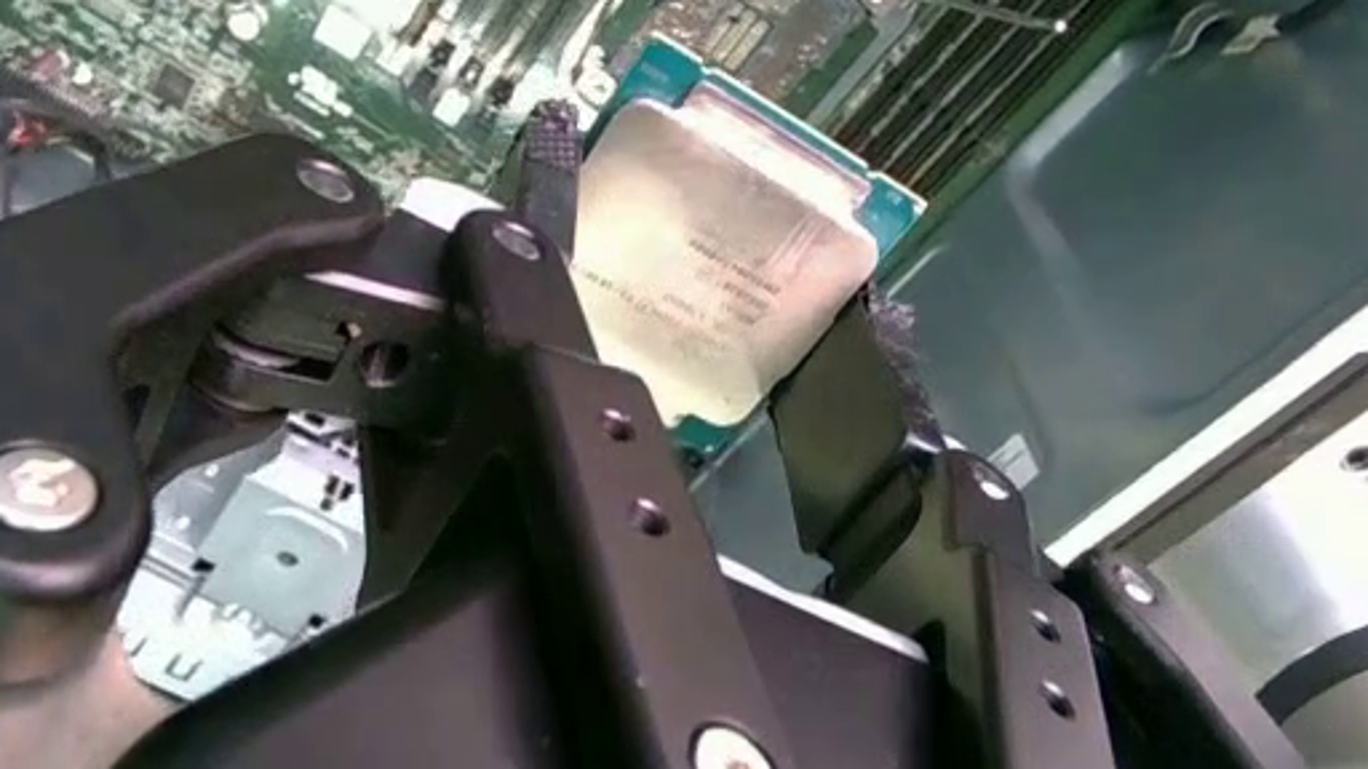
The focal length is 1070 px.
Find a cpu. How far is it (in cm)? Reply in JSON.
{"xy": [741, 228], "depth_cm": 14.2}
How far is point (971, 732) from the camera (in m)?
0.080
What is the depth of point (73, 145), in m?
0.337
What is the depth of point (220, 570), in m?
0.327
